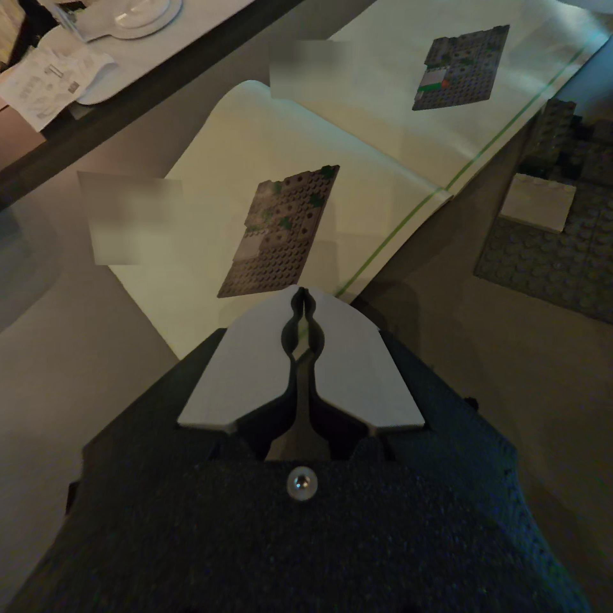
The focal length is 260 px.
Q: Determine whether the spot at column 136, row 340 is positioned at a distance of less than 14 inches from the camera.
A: Yes.
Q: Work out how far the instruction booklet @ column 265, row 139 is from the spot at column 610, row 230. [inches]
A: 8.5
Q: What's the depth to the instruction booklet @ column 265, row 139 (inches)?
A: 7.1
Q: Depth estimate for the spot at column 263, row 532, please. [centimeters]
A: 4.3
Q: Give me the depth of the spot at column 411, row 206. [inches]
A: 5.9
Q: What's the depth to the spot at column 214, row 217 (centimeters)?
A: 18.3
